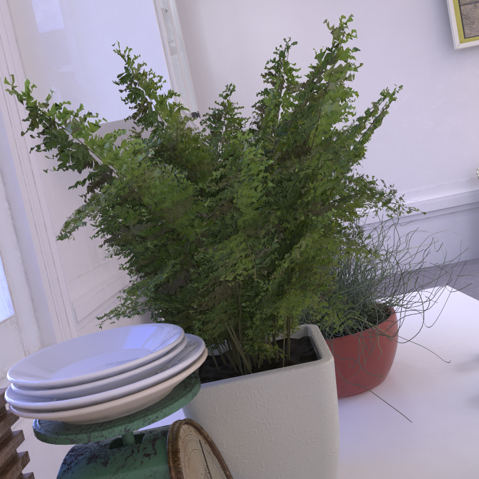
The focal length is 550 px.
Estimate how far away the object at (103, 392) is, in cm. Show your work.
Endpoints: (6, 402), (206, 348)
Physical size ≈ 17.4 cm
Size in the image = √((206 - 6)² + (402 - 348)²) = 207 px
Distance from the camera = focal length × physical size / size in the image = 550 × 17.4 / 207 = 46.2 cm
